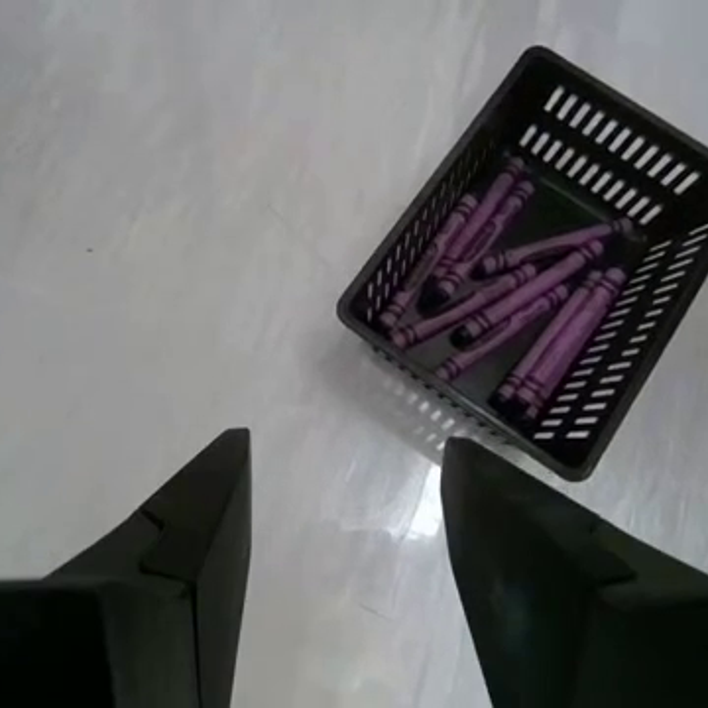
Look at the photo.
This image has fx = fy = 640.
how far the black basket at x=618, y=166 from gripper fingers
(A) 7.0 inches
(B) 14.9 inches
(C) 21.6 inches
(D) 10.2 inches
D

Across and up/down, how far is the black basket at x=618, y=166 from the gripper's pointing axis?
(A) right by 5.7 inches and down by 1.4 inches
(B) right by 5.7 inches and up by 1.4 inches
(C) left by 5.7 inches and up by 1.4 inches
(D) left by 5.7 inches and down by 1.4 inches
B

